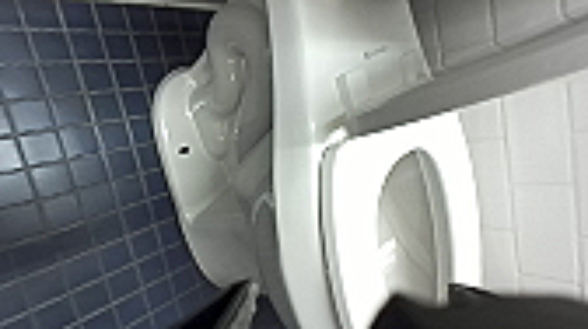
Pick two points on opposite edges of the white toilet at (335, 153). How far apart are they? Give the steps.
True size ≈ 52.7 cm
Edges: (177, 199), (456, 119)
Apparent size = sqrt((456 - 177)^2 + (199 - 119)^2) = 290 px
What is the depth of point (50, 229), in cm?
49.9
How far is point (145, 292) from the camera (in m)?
0.60
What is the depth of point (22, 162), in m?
0.48
